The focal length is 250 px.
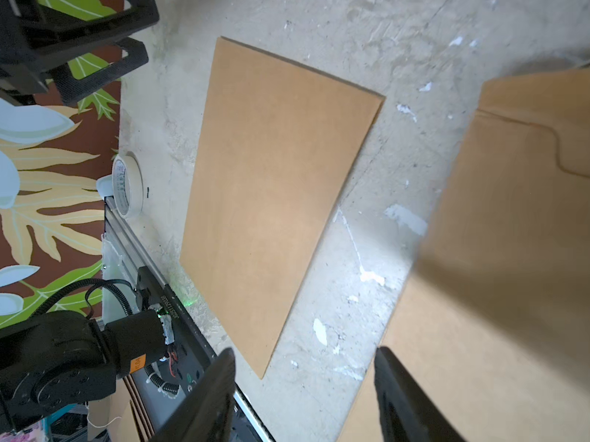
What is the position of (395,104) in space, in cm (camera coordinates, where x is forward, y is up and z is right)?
(13.3, 5.9, 5.5)

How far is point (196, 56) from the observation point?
256mm

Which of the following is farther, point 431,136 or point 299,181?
point 299,181

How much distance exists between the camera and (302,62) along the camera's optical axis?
0.559 feet

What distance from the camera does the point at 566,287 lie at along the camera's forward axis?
0.09 m

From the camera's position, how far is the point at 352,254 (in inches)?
6.22

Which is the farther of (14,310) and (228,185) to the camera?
(14,310)

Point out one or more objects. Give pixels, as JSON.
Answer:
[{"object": "tape roll", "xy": [127, 186]}]

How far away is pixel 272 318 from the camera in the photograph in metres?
0.21

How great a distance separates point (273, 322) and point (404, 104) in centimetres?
17.8

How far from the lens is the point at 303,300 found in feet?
0.62

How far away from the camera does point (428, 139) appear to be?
12.4 centimetres

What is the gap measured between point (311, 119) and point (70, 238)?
1.847ft

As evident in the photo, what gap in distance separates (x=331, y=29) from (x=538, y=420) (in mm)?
214

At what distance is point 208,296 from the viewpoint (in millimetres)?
282

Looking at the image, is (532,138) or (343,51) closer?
(532,138)

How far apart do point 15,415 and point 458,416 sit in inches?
13.64

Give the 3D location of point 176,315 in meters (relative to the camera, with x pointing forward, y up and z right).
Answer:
(0.335, -0.117, -0.156)
